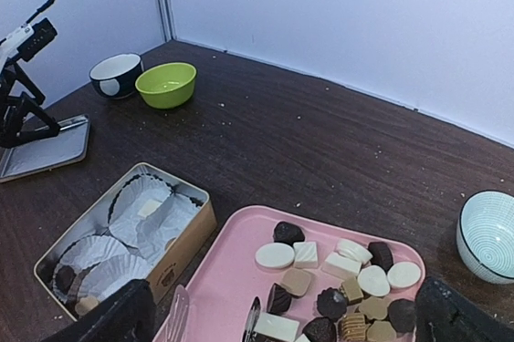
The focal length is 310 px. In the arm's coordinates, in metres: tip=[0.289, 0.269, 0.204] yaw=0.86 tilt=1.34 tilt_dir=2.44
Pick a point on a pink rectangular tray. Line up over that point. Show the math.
Pink rectangular tray: at (228, 278)
Where the gripper would land: below the image
Gap right in the image ≈ -0.059 m
Gap up in the image ≈ 0.102 m
Image right, in the arm's axes = (cos(yaw), sin(yaw)) = (cos(0.86), sin(0.86)) = (0.652, 0.758)
Image up, in the arm's axes = (-sin(yaw), cos(yaw)) = (-0.758, 0.652)
Move = gap right · image right + gap up · image up = -0.059 · (0.652, 0.758) + 0.102 · (-0.758, 0.652) = (-0.116, 0.022) m
Goal = tip + move = (0.289, 0.269) + (-0.116, 0.022) = (0.173, 0.291) m
Distance to move = √((-0.116)² + 0.022²) = 0.118 m
Lined up before the move (within 0.02 m)? 0.118 ≥ 0.02, so no
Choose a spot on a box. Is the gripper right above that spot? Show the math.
Box: at (183, 248)
Where the gripper would land: below the image
Gap right in the image ≈ -0.102 m
Gap up in the image ≈ 0.120 m
Image right, in the arm's axes = (cos(yaw), sin(yaw)) = (cos(0.86), sin(0.86)) = (0.652, 0.758)
Image up, in the arm's axes = (-sin(yaw), cos(yaw)) = (-0.758, 0.652)
Move = gap right · image right + gap up · image up = -0.102 · (0.652, 0.758) + 0.120 · (-0.758, 0.652) = (-0.157, 0.001) m
Goal = tip + move = (0.289, 0.269) + (-0.157, 0.001) = (0.132, 0.270) m
Distance to move = √((-0.157)² + 0.001²) = 0.157 m
Lined up (within 0.02 m)? 0.157 ≥ 0.02, so no
